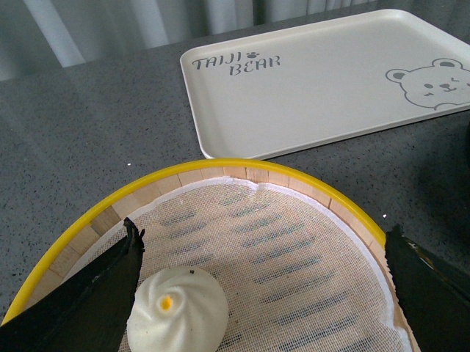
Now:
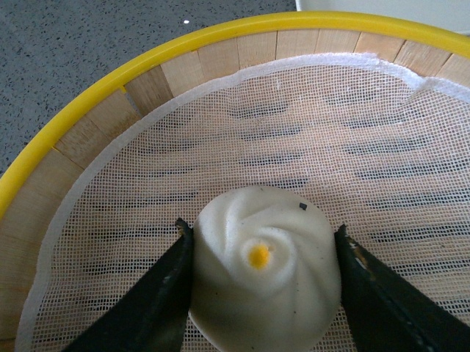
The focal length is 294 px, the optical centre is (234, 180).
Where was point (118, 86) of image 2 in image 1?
[87, 222]
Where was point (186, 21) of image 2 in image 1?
[129, 163]
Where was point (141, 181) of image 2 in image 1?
hidden
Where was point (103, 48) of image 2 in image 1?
[73, 191]
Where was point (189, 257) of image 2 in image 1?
on the gripper
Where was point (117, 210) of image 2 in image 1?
hidden
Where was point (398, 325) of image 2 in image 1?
on the gripper
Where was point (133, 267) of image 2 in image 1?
hidden
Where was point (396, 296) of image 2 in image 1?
on the gripper
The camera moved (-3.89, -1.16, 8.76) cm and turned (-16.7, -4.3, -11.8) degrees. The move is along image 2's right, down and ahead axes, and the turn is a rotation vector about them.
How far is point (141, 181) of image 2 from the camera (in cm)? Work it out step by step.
Match in image 1: hidden, so can't triangulate
Depth by eye ≈ 13.0 cm
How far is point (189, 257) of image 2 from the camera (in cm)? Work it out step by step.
Match in image 1: it moves with the camera, so can't triangulate
Depth by eye ≈ 8.3 cm
